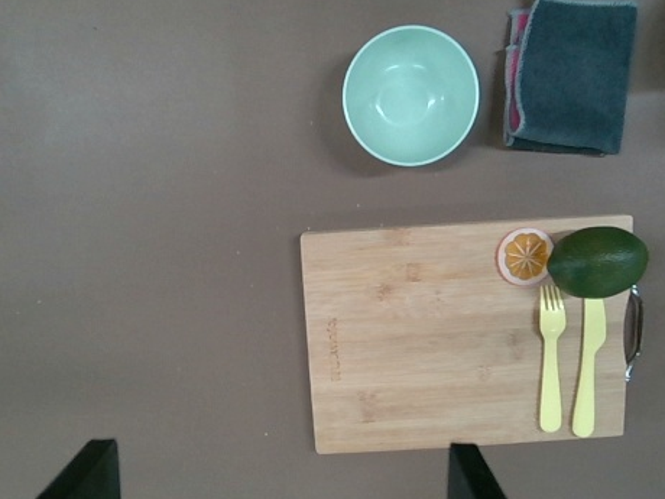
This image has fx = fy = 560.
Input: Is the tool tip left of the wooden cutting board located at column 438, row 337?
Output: yes
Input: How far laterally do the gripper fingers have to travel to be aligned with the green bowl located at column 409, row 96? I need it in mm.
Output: That's 94mm right.
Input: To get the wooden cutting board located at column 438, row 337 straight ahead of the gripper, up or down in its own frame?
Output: Go down.
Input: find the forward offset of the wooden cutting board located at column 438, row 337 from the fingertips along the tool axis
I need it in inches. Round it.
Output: Still 16in.
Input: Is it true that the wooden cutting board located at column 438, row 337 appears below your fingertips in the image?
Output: No.
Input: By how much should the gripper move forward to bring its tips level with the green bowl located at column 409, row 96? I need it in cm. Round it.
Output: Estimated 38cm.
